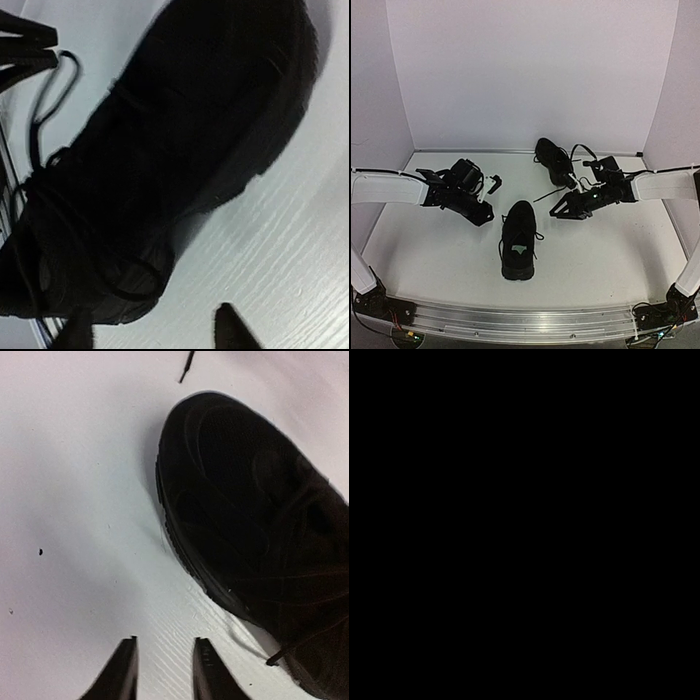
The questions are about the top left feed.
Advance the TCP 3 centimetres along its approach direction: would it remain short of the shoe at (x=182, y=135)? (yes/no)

yes

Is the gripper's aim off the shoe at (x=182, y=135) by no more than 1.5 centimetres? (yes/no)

no

